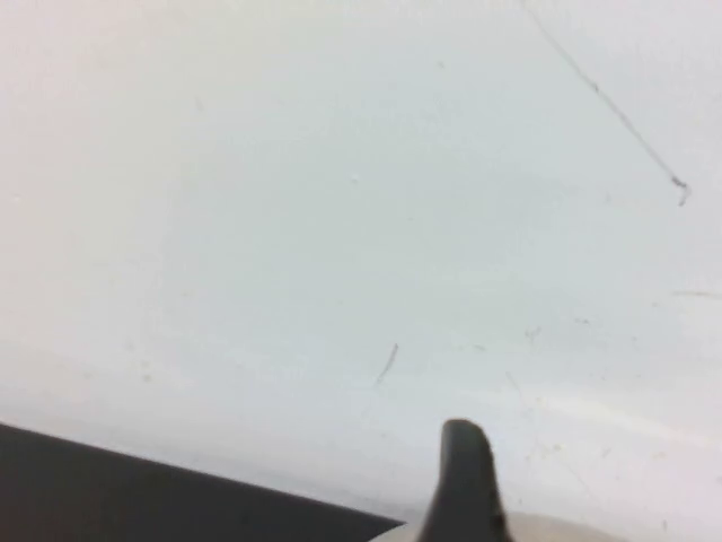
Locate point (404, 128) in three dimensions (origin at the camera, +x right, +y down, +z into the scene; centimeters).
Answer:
(1.8, -6.1, 26.6)

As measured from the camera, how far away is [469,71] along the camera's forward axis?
25.3cm

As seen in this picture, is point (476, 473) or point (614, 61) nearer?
point (476, 473)

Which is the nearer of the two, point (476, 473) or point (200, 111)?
point (476, 473)

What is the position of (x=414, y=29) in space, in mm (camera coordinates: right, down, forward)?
(21, -94, 254)

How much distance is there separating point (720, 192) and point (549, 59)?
77 mm

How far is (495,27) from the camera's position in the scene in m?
0.247

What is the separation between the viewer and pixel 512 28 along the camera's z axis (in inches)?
9.70

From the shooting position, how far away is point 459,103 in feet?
0.847

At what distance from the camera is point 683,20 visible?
234 millimetres

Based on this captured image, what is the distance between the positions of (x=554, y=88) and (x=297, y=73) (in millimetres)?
98

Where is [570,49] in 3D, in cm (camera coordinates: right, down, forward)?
(7.5, -8.4, 24.4)

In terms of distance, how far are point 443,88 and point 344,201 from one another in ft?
0.196

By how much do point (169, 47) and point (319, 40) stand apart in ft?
0.210

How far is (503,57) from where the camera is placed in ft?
0.819

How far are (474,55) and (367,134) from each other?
50 millimetres

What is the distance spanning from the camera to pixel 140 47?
0.927 feet

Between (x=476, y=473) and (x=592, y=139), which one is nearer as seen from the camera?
(x=476, y=473)

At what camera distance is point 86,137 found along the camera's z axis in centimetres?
30.5

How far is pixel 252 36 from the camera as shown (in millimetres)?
269
